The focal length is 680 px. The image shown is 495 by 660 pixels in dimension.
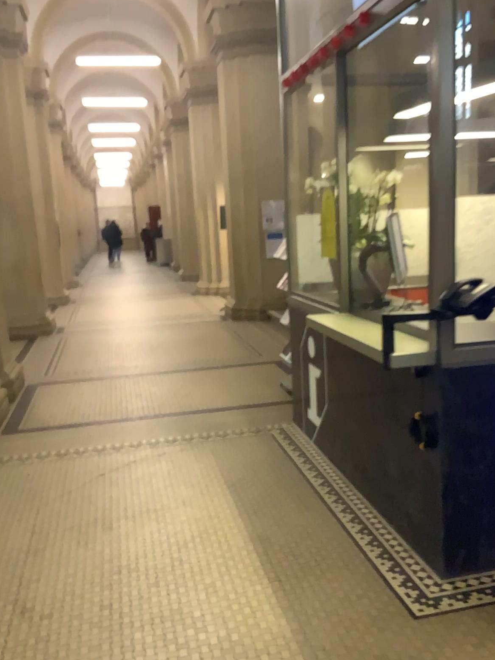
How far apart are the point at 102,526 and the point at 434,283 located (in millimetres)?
2076

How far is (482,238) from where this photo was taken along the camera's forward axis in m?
2.73

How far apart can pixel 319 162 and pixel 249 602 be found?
251 centimetres

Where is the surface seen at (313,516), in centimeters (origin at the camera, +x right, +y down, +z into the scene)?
(34, 97, 353)

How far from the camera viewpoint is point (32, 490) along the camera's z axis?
4.04 meters

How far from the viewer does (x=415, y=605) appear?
8.67ft

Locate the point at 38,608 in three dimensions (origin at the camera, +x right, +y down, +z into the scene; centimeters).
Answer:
(-85, 113, 280)

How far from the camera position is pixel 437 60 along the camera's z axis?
2.56 metres

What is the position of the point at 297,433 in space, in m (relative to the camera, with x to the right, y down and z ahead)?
(0.36, 0.74, 4.89)

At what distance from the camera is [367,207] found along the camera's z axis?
4377mm

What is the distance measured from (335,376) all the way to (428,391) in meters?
1.31

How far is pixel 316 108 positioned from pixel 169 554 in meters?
2.61

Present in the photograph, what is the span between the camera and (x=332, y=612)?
2651 millimetres

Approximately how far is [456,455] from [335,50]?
2.21 metres

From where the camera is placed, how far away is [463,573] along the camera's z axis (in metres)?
2.87

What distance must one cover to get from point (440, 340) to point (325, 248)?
1555 millimetres

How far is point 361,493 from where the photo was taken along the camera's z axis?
12.2ft

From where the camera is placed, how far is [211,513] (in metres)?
3.64
